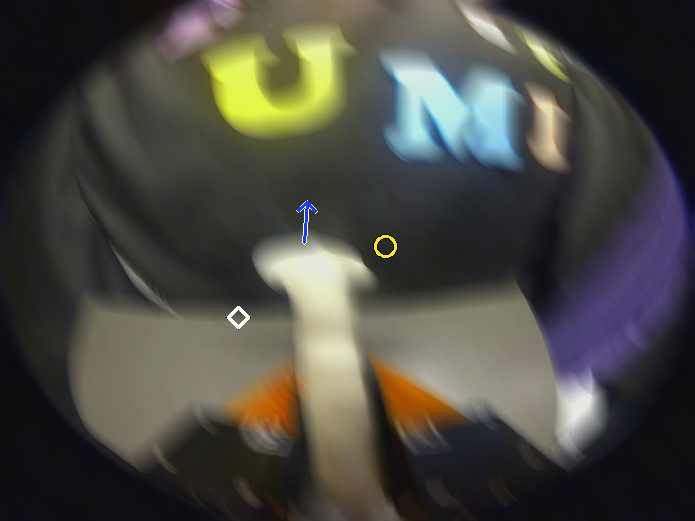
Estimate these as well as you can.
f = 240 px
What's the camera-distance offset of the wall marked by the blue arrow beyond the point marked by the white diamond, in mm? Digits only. 426
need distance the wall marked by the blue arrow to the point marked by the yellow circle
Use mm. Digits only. 284
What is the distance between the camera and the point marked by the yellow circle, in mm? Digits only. 729
